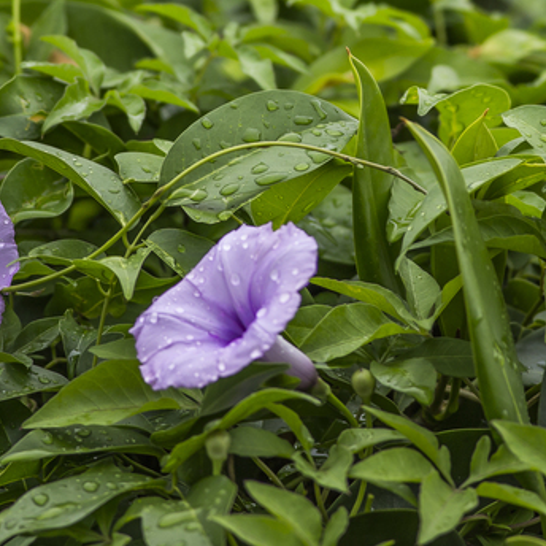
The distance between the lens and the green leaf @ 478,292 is 12.7 inches.
